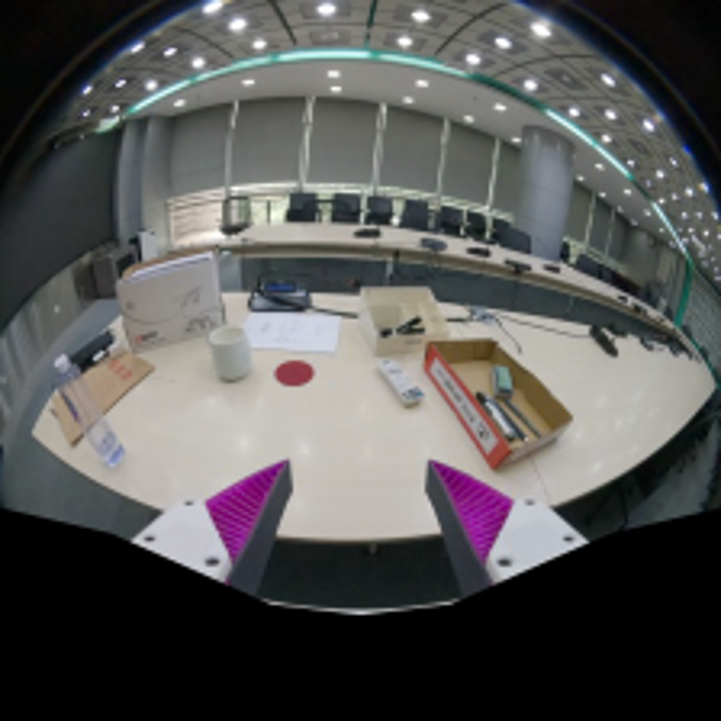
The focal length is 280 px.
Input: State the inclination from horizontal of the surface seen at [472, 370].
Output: 2 degrees
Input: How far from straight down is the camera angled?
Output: 55 degrees
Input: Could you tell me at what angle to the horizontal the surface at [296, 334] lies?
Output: 1 degree
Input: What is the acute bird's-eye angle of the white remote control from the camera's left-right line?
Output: 65 degrees
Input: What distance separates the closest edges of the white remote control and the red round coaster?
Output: 15 cm
